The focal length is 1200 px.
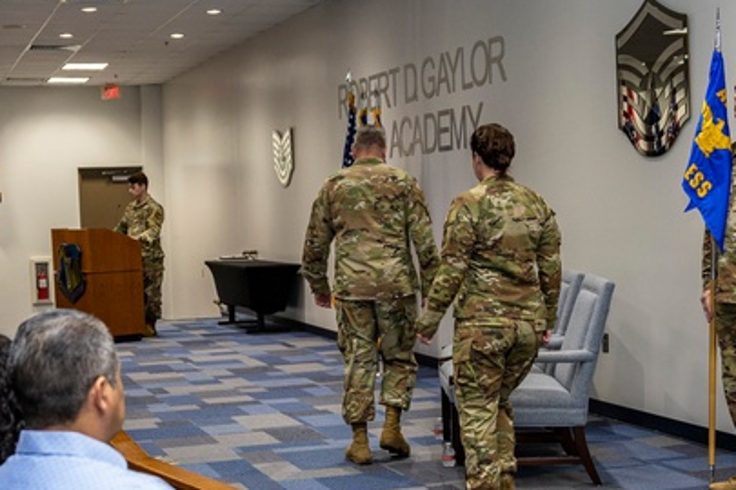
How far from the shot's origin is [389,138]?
1059cm

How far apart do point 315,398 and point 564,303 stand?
6.99 ft

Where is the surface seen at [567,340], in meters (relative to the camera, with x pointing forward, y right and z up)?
(6.63, 1.08, -0.53)

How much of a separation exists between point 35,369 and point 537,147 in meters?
6.66

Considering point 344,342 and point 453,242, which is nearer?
point 453,242

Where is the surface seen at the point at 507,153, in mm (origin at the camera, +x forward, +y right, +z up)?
(5173, 585, 382)

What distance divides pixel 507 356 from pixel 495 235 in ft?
1.68

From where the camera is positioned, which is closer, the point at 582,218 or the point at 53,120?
the point at 582,218

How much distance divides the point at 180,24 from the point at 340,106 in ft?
7.74

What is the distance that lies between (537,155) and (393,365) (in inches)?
93.6

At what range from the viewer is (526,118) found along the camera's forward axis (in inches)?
328

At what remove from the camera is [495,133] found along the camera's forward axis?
5200 millimetres

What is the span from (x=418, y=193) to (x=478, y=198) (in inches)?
54.1

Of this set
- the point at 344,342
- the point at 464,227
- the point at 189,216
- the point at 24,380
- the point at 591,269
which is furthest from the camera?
the point at 189,216

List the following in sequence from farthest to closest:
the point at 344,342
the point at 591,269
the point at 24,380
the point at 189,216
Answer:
the point at 189,216, the point at 591,269, the point at 344,342, the point at 24,380

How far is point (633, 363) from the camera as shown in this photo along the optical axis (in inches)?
285

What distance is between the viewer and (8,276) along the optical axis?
703 inches

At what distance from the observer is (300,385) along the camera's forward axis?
898 cm

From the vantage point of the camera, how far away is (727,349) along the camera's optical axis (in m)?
5.33

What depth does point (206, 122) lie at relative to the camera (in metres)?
16.3

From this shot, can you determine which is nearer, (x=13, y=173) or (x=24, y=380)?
(x=24, y=380)

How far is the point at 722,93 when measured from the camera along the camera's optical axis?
6023 mm

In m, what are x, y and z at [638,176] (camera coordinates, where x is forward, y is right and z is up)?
(7.13, 1.56, 0.38)
